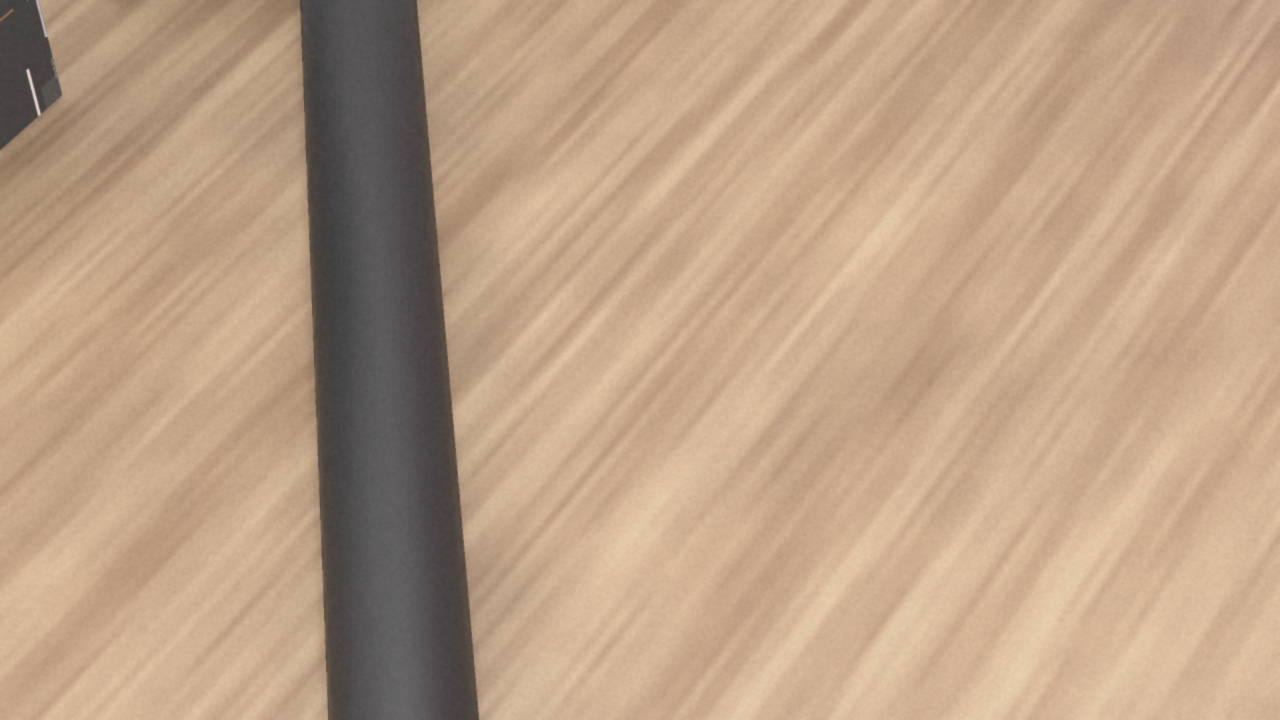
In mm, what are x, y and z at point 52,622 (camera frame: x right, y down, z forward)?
(-105, 47, 478)

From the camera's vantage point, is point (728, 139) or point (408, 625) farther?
point (728, 139)

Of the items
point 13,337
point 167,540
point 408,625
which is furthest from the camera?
point 13,337

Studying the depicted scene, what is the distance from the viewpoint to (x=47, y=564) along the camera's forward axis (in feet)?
1.598

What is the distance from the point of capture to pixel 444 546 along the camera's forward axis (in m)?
0.460

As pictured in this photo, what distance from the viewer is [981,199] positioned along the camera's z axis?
54.5 centimetres

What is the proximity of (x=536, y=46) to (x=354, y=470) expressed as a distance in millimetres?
147

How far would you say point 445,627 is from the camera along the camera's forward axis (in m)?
0.446

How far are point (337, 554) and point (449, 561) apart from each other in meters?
0.019

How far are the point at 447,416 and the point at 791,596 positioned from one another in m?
0.070

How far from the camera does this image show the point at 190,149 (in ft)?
1.848

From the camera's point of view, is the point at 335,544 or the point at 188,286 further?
the point at 188,286

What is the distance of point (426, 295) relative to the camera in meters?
0.502

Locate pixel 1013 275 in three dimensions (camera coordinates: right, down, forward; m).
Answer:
(0.074, -0.017, 0.530)

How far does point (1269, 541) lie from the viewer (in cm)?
48.1

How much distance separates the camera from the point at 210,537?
19.30 inches

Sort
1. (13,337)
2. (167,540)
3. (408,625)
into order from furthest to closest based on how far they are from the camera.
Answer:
(13,337) → (167,540) → (408,625)

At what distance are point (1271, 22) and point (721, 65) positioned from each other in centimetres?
12.0

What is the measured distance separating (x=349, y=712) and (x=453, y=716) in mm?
17

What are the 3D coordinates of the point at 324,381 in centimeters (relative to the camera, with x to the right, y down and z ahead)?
(-5.8, 0.4, 48.8)

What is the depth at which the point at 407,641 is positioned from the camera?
1.445 ft
